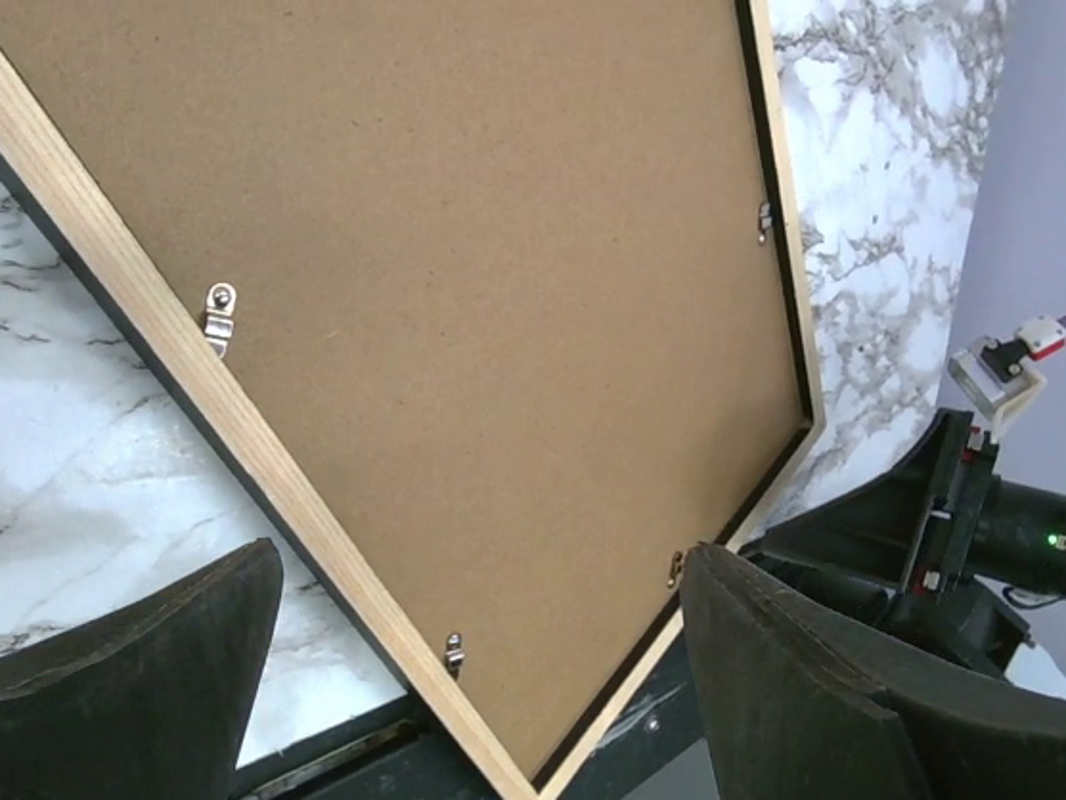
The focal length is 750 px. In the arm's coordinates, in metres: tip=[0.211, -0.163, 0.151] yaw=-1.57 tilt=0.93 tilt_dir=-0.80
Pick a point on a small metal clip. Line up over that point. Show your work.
Small metal clip: at (219, 301)
Where the gripper would land: (232, 454)
Error right in the picture ≈ 0.004 m
Error up in the picture ≈ 0.045 m
Picture right, in the arm's axes = (cos(yaw), sin(yaw)) = (cos(-1.57), sin(-1.57)) = (0.001, -1.000)
Picture up, in the arm's axes = (-sin(yaw), cos(yaw)) = (1.000, 0.001)
Move = error right × picture right + error up × picture up = 0.004 × (0.001, -1.000) + 0.045 × (1.000, 0.001) = (0.045, -0.004) m
Target = tip + move = (0.211, -0.163) + (0.045, -0.004) = (0.256, -0.167) m
Distance to move = √(0.045² + (-0.004)²) = 0.045 m
Lined up to begin with (within 0.02 m)? 0.045 ≥ 0.02, so no
